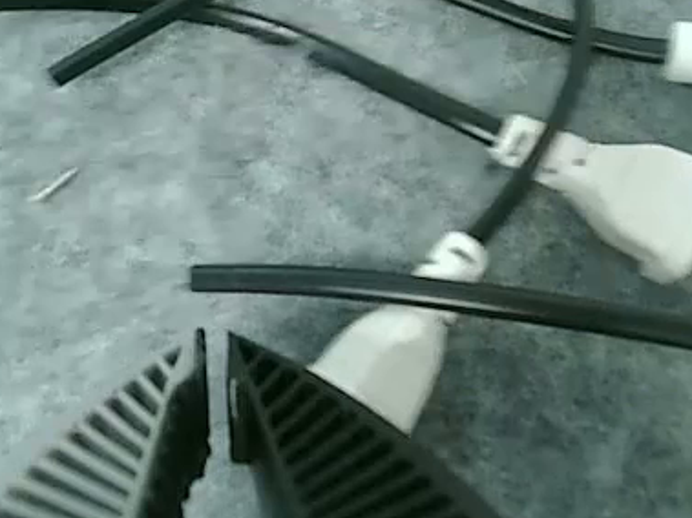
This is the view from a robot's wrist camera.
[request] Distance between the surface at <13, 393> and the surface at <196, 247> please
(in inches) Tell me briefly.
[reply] Approximately 1.4 inches.
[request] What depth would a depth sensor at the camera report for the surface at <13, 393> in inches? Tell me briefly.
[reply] Looks like 5.1 inches.
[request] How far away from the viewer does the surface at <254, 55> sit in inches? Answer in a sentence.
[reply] I'd estimate 5.4 inches.
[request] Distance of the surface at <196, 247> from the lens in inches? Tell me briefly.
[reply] 5.3 inches or so.
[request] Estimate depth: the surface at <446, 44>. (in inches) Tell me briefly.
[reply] Estimated at 5.6 inches.
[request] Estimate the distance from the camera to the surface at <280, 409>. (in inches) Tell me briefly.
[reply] Maybe 4.0 inches.
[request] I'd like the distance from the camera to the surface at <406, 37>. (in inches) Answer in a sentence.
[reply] The surface at <406, 37> sits about 5.6 inches away.
